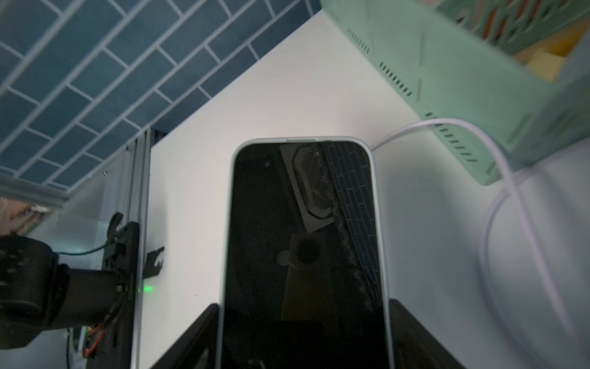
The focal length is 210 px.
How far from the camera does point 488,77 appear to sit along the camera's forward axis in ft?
0.355

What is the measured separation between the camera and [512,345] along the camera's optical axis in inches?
4.85

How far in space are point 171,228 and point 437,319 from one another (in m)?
0.313

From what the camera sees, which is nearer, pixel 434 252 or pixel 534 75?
pixel 534 75

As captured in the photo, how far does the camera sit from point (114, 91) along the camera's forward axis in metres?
0.369

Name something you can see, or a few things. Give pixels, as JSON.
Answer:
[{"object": "charging cable", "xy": [498, 205]}, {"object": "phone", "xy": [303, 223]}]

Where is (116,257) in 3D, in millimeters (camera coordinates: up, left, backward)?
(-94, 263, -303)

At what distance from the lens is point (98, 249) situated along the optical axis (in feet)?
1.150

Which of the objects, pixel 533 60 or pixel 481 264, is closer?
pixel 481 264

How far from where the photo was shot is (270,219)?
91 millimetres

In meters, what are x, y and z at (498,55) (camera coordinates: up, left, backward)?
(0.059, -0.096, -0.098)

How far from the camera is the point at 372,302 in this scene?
0.260 ft

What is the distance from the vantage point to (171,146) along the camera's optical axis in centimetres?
37.6

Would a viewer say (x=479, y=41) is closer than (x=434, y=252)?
Yes

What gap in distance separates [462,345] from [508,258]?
0.061m

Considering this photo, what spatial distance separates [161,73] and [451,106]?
436 millimetres

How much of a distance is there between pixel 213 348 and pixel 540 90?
0.168 metres

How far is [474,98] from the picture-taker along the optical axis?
124 mm
